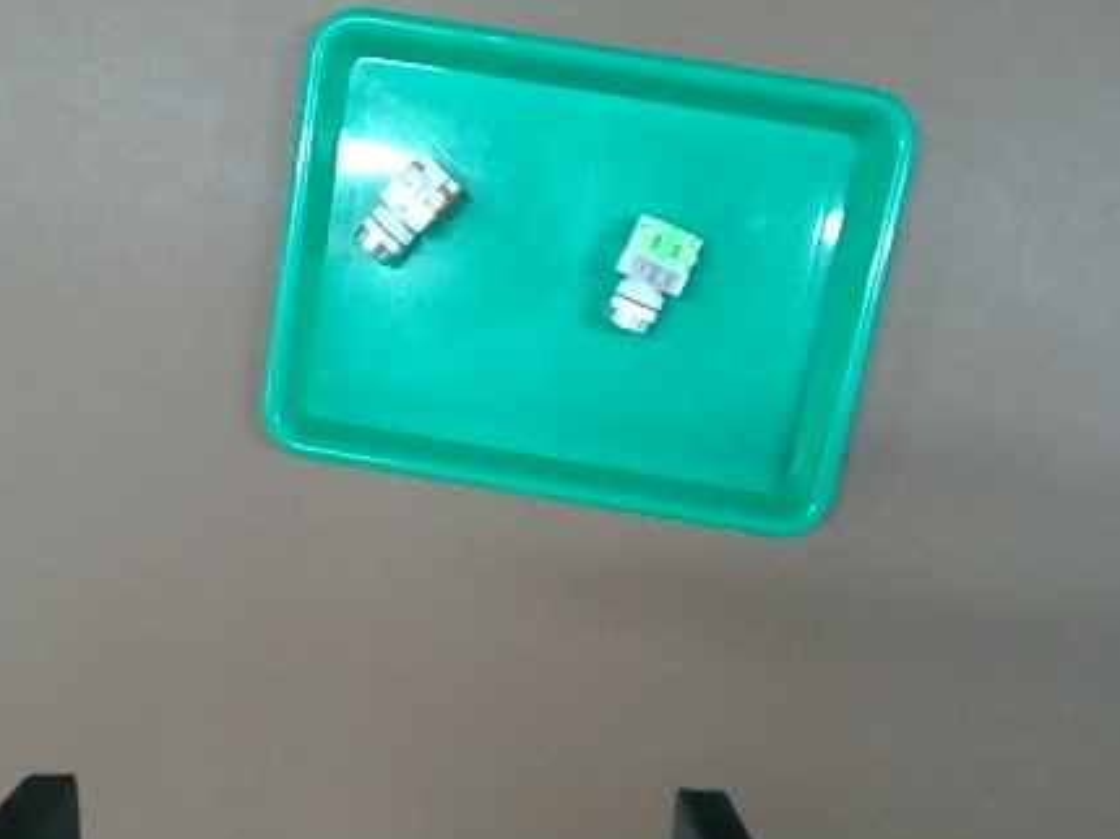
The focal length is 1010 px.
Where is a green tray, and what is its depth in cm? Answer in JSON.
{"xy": [470, 363], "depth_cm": 60.7}
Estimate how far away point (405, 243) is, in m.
0.565
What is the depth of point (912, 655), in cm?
62.8
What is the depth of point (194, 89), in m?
0.585
